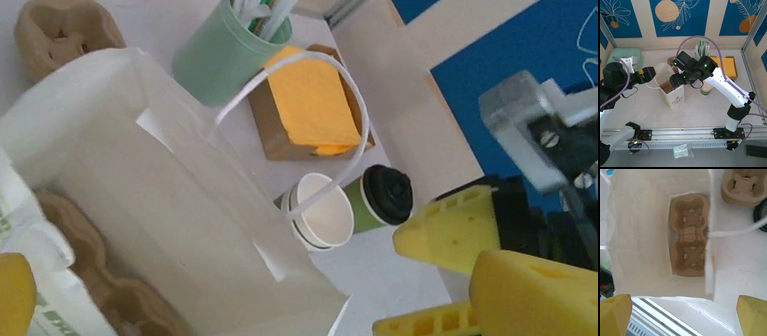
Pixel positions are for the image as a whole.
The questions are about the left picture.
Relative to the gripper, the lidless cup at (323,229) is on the right.
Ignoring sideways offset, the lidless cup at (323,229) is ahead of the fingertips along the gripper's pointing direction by 32 centimeters.
